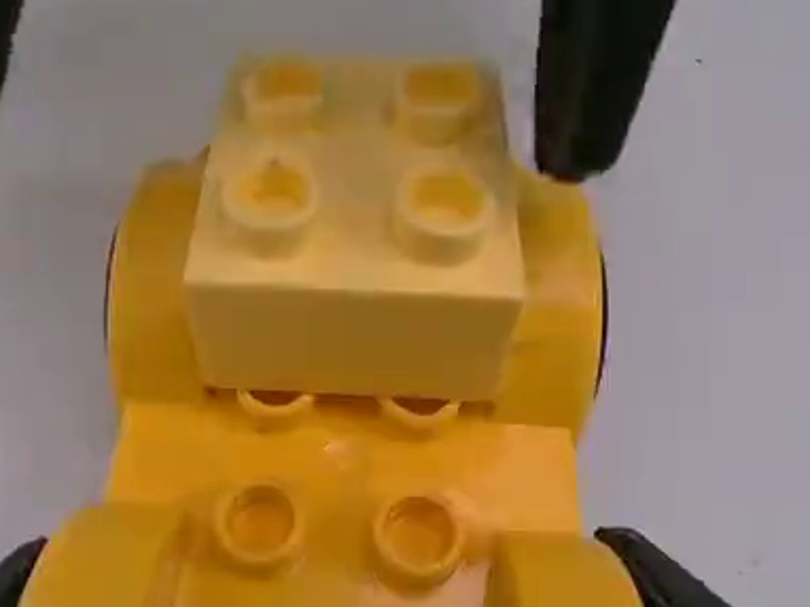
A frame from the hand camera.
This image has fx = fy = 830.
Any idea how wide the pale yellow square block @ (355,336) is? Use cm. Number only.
3.2
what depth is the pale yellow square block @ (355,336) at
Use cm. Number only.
8.2
